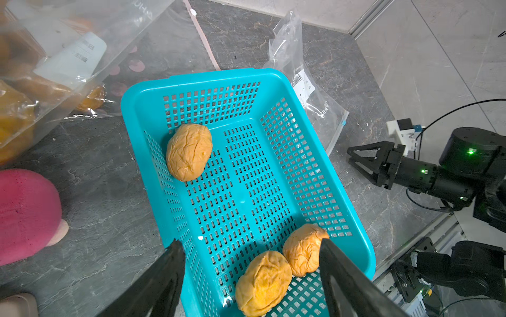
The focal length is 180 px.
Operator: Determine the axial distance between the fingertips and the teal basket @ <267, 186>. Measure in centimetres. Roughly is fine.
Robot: About 22 centimetres, forward only.
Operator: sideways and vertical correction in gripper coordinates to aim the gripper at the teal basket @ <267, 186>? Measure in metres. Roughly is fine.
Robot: The gripper should go 0.03 metres right and 0.13 metres down.
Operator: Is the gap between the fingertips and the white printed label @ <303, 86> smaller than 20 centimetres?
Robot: nope
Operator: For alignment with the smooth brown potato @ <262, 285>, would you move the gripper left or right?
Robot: The smooth brown potato @ <262, 285>? right.
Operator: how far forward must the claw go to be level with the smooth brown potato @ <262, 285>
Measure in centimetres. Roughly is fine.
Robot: 7 centimetres ahead.
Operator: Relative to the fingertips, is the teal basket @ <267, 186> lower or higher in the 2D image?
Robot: The teal basket @ <267, 186> is higher in the 2D image.
